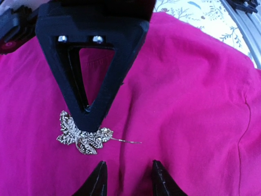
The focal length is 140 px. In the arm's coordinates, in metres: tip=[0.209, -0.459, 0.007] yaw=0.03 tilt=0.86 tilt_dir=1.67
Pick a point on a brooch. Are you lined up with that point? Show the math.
Brooch: pixel (82, 136)
Where the gripper would land if it went straight down: (129, 166)
Gap right in the image ≈ -0.039 m
Gap up in the image ≈ 0.022 m
Image right, in the arm's axes = (cos(yaw), sin(yaw)) = (cos(0.03), sin(0.03)) = (1.000, 0.030)
Image up, in the arm's axes = (-sin(yaw), cos(yaw)) = (-0.030, 1.000)
Move = gap right × image right + gap up × image up = -0.039 × (1.000, 0.030) + 0.022 × (-0.030, 1.000) = (-0.040, 0.021) m
Target = tip + move = (0.209, -0.459) + (-0.040, 0.021) = (0.169, -0.438) m
Distance to move = √((-0.040)² + 0.021²) = 0.045 m
Lined up (within 0.02 m)? 0.045 ≥ 0.02, so no
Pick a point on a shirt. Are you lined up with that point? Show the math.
Shirt: pixel (183, 81)
Where the gripper would land if it went straight down: (129, 166)
Gap right in the image ≈ 0.048 m
Gap up in the image ≈ 0.068 m
Image right, in the arm's axes = (cos(yaw), sin(yaw)) = (cos(0.03), sin(0.03)) = (1.000, 0.030)
Image up, in the arm's axes = (-sin(yaw), cos(yaw)) = (-0.030, 1.000)
Move = gap right × image right + gap up × image up = 0.048 × (1.000, 0.030) + 0.068 × (-0.030, 1.000) = (0.046, 0.069) m
Target = tip + move = (0.209, -0.459) + (0.046, 0.069) = (0.255, -0.390) m
Distance to move = √(0.046² + 0.069²) = 0.083 m
Lined up (within 0.02 m)? 0.083 ≥ 0.02, so no
